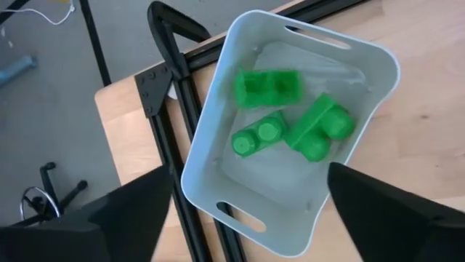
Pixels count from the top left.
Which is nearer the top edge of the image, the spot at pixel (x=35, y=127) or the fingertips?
The spot at pixel (x=35, y=127)
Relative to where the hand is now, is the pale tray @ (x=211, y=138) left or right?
Left
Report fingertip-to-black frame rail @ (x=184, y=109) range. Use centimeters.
About 21.6 cm
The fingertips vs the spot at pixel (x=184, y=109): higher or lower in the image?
Lower
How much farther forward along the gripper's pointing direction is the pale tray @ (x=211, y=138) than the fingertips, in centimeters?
About 15.1 cm
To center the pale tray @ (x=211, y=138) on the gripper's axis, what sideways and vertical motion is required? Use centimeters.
Left: 3.7 cm and down: 4.1 cm
